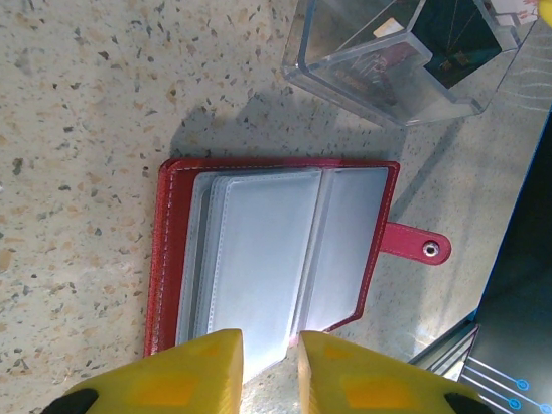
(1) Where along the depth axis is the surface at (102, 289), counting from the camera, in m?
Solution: The depth is 0.12 m.
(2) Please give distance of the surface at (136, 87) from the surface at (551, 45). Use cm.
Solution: Best guess: 52 cm.
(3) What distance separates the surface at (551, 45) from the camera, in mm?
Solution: About 456 mm.
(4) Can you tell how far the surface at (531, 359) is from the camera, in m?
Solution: I'd say 0.63 m.
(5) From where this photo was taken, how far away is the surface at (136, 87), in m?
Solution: That's 0.11 m.
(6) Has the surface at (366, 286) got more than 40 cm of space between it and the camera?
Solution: No.
